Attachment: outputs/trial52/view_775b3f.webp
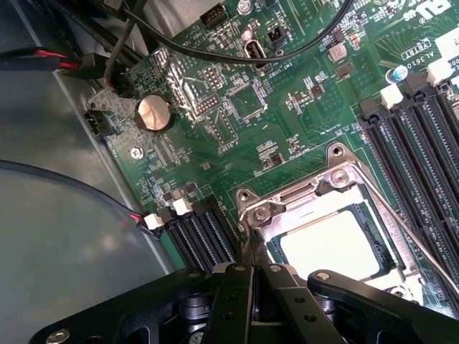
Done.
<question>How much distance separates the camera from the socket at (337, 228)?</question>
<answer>About 14.9cm from the camera.</answer>
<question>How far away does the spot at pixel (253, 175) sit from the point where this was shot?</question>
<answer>Its depth is about 16.1cm.</answer>
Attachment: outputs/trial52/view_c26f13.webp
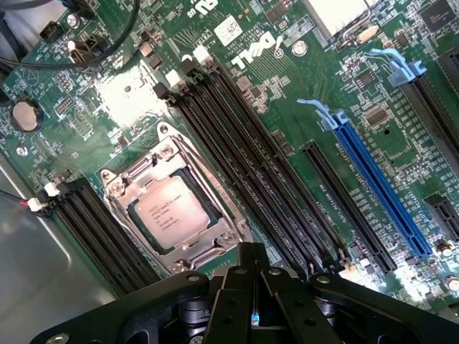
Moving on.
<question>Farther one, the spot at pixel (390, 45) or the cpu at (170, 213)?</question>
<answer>I'd go with the cpu at (170, 213).</answer>
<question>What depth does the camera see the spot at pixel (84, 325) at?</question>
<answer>It's roughly 7.6cm from the lens.</answer>
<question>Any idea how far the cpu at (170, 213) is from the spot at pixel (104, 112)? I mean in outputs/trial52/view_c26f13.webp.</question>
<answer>The distance is about 8.1cm.</answer>
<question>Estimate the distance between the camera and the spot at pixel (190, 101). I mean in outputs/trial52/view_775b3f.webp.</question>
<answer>That's 16.1cm.</answer>
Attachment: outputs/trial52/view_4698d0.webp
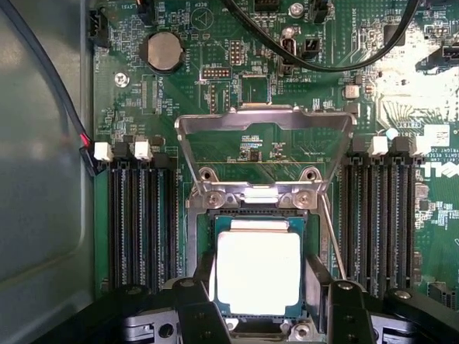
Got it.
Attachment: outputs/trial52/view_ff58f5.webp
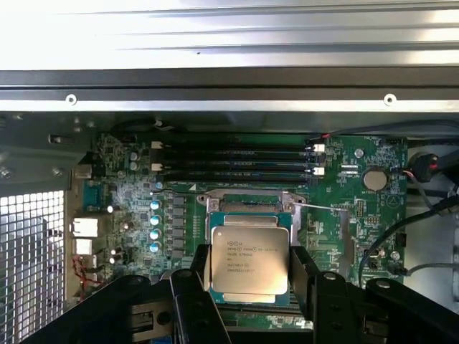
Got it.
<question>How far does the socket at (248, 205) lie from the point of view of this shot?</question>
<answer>Its depth is about 27.0cm.</answer>
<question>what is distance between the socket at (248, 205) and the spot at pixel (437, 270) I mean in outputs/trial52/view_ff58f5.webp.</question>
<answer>approx 19.7cm</answer>
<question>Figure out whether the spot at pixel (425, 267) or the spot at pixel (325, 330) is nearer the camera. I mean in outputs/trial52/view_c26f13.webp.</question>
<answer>Should be the spot at pixel (325, 330).</answer>
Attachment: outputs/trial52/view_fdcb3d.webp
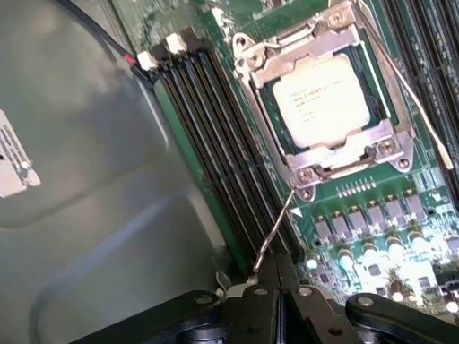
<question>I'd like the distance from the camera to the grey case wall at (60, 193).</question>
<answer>14.2cm or so.</answer>
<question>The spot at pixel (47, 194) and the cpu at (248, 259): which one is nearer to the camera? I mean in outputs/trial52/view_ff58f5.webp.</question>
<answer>The cpu at (248, 259) is the nearer one.</answer>
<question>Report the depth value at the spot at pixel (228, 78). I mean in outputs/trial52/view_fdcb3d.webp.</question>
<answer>Approximately 20.4cm.</answer>
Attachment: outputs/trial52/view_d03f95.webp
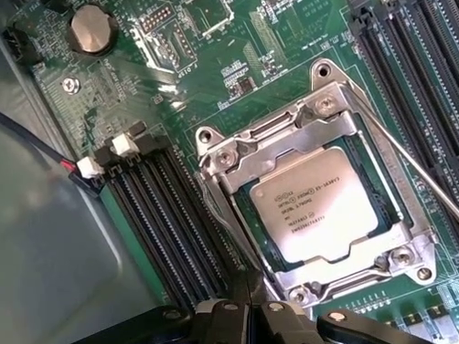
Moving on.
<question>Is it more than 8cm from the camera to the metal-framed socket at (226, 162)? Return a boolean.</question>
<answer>True</answer>
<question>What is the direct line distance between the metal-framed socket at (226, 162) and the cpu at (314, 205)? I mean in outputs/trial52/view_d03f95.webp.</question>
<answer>Close to 4.1cm.</answer>
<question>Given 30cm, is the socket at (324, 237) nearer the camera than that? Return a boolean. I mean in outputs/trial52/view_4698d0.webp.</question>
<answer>True</answer>
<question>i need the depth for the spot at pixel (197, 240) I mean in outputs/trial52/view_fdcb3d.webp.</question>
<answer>The spot at pixel (197, 240) sits about 21.9cm away.</answer>
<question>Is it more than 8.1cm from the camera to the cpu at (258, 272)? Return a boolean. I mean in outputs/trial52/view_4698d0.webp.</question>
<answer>True</answer>
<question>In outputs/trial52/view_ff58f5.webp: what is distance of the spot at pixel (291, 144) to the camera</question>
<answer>Depth: 26.8cm.</answer>
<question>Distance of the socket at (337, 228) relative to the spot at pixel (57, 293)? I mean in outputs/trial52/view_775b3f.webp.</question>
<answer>I get 13.3cm.</answer>
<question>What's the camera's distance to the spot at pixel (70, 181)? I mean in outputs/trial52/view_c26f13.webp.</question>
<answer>It's roughly 20.7cm from the lens.</answer>
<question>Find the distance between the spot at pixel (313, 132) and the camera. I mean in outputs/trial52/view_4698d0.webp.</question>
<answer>Its depth is about 16.5cm.</answer>
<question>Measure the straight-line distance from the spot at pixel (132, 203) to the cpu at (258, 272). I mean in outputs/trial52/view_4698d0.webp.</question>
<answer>The distance is about 7.7cm.</answer>
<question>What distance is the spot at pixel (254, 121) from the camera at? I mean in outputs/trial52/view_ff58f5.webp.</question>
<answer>21.4cm.</answer>
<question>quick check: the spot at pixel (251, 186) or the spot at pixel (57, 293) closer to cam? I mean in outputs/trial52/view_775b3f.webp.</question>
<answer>Should be the spot at pixel (57, 293).</answer>
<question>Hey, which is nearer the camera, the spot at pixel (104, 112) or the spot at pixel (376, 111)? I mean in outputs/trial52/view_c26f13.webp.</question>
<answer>I'd say the spot at pixel (376, 111).</answer>
